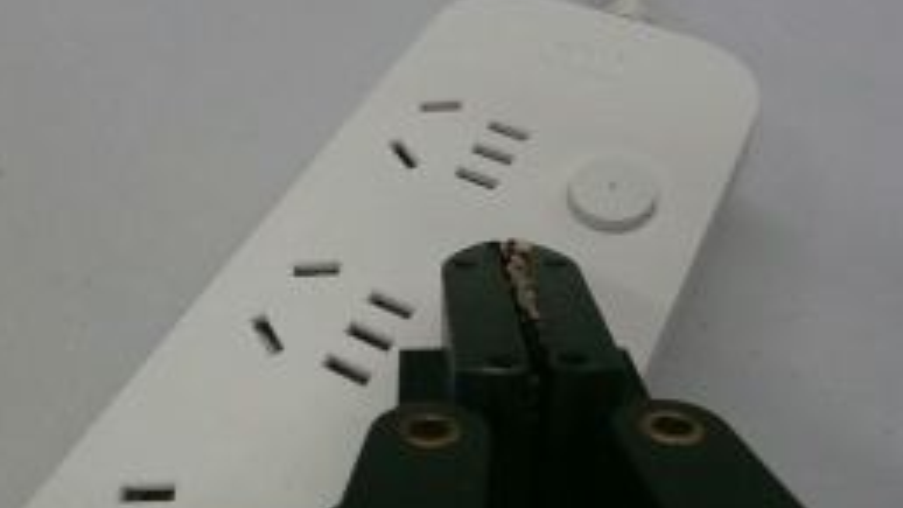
Input: The round button @ (x=610, y=197) width (centimeters)? Number only.
Output: 1.4
Input: Roughly how far is the round button @ (x=610, y=197) from the power strip @ (x=400, y=204) in the actual scene (centimeters)? Number only.
Output: 3.5
Input: depth of the round button @ (x=610, y=197)
[centimeters] Number only.
Output: 12.6
